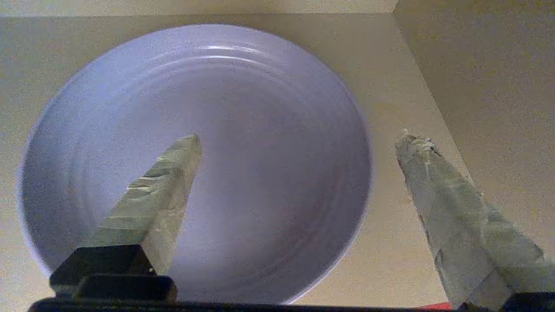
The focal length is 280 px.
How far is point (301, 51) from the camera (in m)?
0.219
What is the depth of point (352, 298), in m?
0.160
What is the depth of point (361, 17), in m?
0.283
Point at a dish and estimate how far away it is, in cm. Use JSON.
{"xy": [242, 143], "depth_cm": 21.1}
